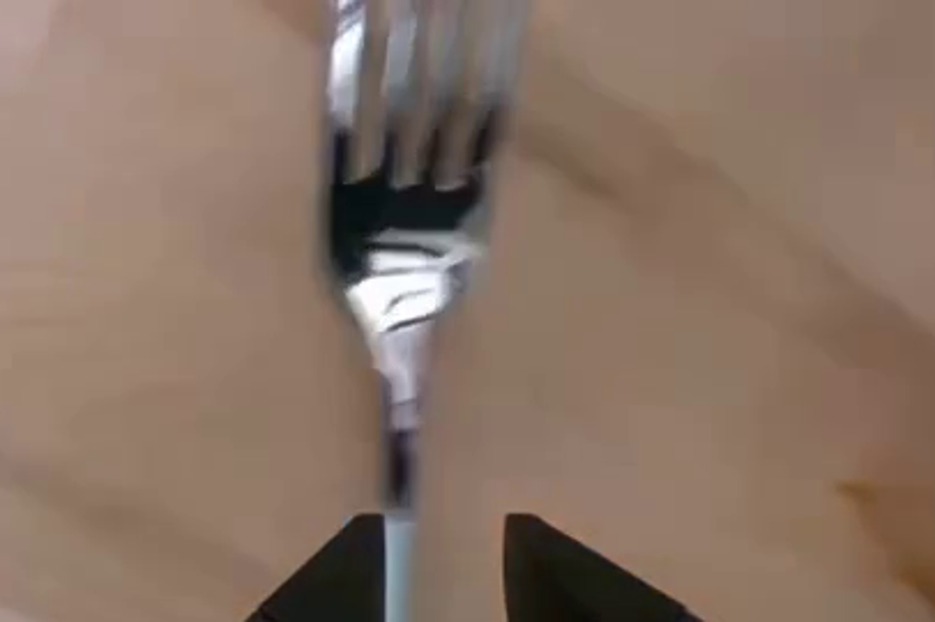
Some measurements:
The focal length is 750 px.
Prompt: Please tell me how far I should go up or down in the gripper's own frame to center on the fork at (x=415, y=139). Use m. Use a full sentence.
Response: The TCP, moving up or down in the gripper's frame to center on the fork at (x=415, y=139), needs to go 0.06 m up.

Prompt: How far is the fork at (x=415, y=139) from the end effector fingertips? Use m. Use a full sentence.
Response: The distance from the fingertips to the fork at (x=415, y=139) is 0.06 m.

